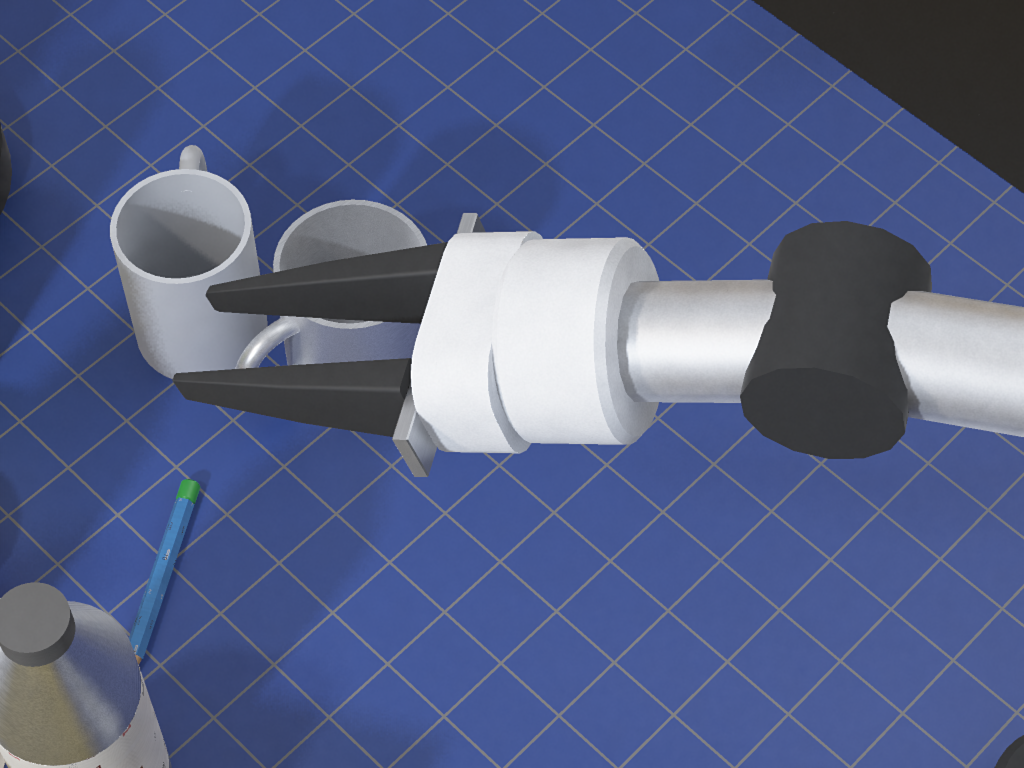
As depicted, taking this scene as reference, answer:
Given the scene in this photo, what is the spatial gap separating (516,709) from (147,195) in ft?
1.01

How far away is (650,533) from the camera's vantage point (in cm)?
105.9

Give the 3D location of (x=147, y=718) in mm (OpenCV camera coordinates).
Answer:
(-154, 141, 918)

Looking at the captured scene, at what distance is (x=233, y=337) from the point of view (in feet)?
3.54

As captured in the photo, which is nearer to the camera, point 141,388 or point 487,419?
point 487,419

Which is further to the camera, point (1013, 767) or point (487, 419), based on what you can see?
point (1013, 767)

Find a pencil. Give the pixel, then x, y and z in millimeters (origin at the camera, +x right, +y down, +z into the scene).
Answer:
[163, 567], at (-166, 88, 1037)

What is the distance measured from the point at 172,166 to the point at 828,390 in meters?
0.57

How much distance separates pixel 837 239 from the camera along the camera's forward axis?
2.328 ft

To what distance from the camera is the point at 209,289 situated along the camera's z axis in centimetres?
81.7

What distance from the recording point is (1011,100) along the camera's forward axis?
6.762ft

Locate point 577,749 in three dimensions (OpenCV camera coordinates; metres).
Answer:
(0.030, 0.168, 1.001)

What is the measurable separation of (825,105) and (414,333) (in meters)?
0.29

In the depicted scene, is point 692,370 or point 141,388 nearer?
point 692,370

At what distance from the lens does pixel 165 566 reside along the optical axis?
103.8cm

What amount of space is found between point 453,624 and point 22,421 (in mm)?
244

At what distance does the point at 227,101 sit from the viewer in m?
1.20

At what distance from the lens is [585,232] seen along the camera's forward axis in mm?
1153
